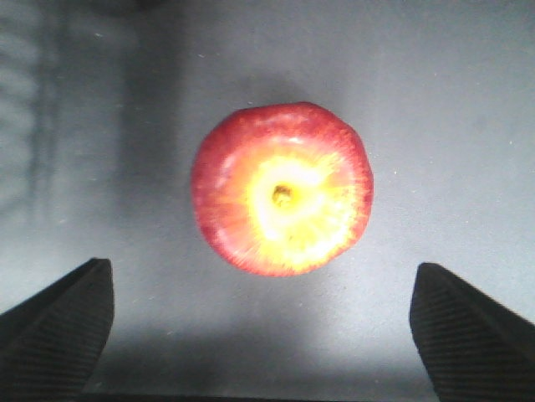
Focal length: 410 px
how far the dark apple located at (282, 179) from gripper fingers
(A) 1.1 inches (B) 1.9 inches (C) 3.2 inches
(B)
